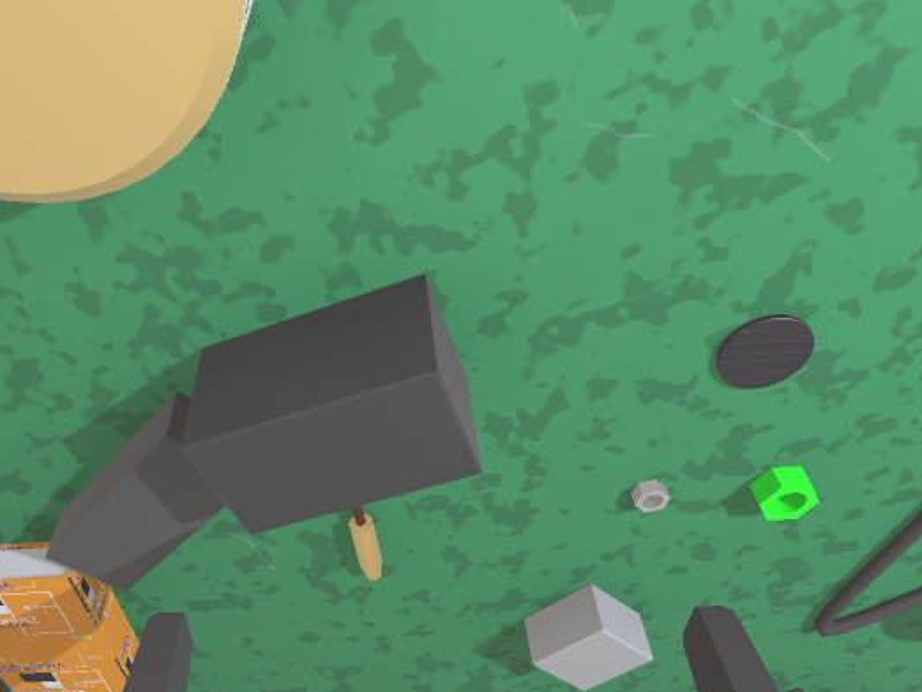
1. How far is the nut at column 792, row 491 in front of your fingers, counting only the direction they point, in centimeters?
That'd be 9.6 centimeters.
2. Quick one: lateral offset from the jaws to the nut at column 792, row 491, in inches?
It comes to 4.8 inches right.
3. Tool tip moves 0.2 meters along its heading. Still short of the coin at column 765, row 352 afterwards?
no
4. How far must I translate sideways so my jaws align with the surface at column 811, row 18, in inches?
Approximately 3.1 inches right.
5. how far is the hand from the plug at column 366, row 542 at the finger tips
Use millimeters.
The gap is 139 millimeters.
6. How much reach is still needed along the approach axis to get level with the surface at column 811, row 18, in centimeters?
10.1 centimeters more.
